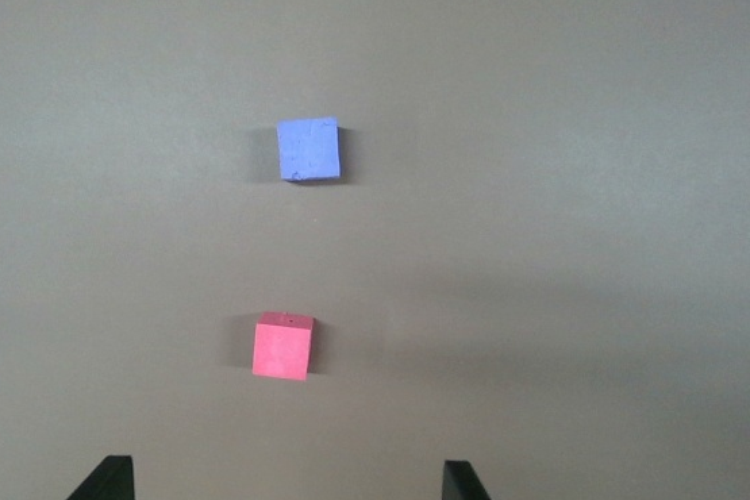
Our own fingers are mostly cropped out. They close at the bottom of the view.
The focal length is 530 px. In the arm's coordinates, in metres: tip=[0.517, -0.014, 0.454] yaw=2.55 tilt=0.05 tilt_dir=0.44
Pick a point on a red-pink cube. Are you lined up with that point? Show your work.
Red-pink cube: pixel (285, 346)
Going straight down, the gripper lands at: (323, 293)
Error right in the image: about -0.041 m
Error up in the image: about -0.050 m
Image right, in the arm's axes = (cos(yaw), sin(yaw)) = (cos(2.55), sin(2.55)) = (-0.830, 0.558)
Image up, in the arm's axes = (-sin(yaw), cos(yaw)) = (-0.558, -0.830)
Move = error right * image right + error up * image up = -0.041 * (-0.830, 0.558) + (-0.050) * (-0.558, -0.830) = (0.062, 0.019) m
New position = tip + move = (0.517, -0.014) + (0.062, 0.019) = (0.579, 0.005) m
Distance to move = sqrt(0.062^2 + 0.019^2) = 0.065 m
Lined up (within 0.02 m)? 0.065 >= 0.02, so no
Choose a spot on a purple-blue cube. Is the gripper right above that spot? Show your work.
Purple-blue cube: pixel (308, 147)
Going straight down, the gripper lands at: (323, 293)
Error right in the image: about -0.010 m
Error up in the image: about 0.160 m
Image right, in the arm's axes = (cos(yaw), sin(yaw)) = (cos(2.55), sin(2.55)) = (-0.830, 0.558)
Image up, in the arm's axes = (-sin(yaw), cos(yaw)) = (-0.558, -0.830)
Move = error right * image right + error up * image up = -0.010 * (-0.830, 0.558) + 0.160 * (-0.558, -0.830) = (-0.081, -0.138) m
New position = tip + move = (0.517, -0.014) + (-0.081, -0.138) = (0.436, -0.152) m
Distance to move = sqrt((-0.081)^2 + (-0.138)^2) = 0.160 m
Lined up (within 0.02 m)? 0.160 >= 0.02, so no
